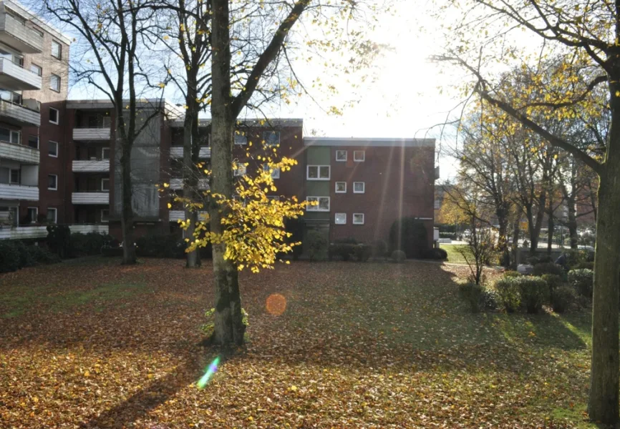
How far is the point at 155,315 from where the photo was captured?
1143cm

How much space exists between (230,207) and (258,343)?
3049mm

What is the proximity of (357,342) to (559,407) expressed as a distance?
13.5ft

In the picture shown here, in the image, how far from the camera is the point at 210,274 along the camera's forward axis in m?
20.3

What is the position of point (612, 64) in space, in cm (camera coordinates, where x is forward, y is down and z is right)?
(562, -192, 387)

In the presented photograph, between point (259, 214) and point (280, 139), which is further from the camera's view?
point (280, 139)

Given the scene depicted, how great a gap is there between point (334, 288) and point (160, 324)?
8.21 metres

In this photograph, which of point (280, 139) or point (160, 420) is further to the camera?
point (280, 139)

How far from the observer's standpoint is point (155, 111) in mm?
21188

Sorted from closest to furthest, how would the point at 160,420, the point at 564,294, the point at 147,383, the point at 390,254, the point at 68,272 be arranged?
the point at 160,420 < the point at 147,383 < the point at 564,294 < the point at 68,272 < the point at 390,254

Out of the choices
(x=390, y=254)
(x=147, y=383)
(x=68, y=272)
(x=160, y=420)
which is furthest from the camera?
(x=390, y=254)

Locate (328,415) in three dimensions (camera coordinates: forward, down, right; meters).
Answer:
(5.58, 2.56, 0.24)

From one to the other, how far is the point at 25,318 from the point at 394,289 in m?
12.4

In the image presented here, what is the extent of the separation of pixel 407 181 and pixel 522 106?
91.5 feet

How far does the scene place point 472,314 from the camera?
13.1 metres

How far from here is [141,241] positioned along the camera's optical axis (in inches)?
1167

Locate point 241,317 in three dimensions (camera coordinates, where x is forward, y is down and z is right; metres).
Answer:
(8.55, 2.01, -1.33)

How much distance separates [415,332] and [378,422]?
216 inches

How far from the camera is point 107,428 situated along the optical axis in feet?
16.1

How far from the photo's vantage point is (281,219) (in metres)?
7.25

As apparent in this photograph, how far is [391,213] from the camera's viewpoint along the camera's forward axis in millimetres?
34188

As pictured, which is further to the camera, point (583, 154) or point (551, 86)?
point (551, 86)

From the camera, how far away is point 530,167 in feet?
70.8
